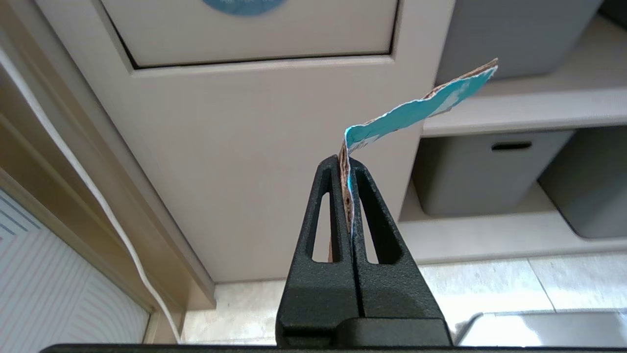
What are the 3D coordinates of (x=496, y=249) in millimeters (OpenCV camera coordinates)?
(443, 168, 771)

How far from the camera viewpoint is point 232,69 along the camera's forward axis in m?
0.359

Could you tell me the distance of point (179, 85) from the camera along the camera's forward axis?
0.367m

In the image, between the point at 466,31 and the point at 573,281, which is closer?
the point at 466,31

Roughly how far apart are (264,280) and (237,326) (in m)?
0.118

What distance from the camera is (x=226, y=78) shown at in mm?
365

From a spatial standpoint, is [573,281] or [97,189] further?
[573,281]

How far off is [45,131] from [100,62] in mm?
98

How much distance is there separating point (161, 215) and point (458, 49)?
527 mm

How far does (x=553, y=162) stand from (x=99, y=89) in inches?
38.66

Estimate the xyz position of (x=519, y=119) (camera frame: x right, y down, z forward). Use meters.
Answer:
(0.304, -0.089, 0.470)

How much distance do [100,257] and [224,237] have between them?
0.660 ft

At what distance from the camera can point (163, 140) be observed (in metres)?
0.425

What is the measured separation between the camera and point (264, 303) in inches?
29.48

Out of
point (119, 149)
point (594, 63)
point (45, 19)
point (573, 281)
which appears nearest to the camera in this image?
point (45, 19)

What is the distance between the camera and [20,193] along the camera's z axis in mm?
353

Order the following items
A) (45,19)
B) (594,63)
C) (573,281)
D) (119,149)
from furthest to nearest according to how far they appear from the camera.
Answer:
(573,281), (594,63), (119,149), (45,19)

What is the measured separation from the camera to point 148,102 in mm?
380

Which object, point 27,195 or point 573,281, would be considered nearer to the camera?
point 27,195

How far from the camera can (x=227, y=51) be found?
1.175ft

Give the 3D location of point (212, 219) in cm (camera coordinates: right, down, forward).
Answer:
(-17.9, 7.1, 56.7)

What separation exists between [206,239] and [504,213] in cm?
73.3

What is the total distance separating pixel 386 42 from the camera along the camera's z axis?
0.360m
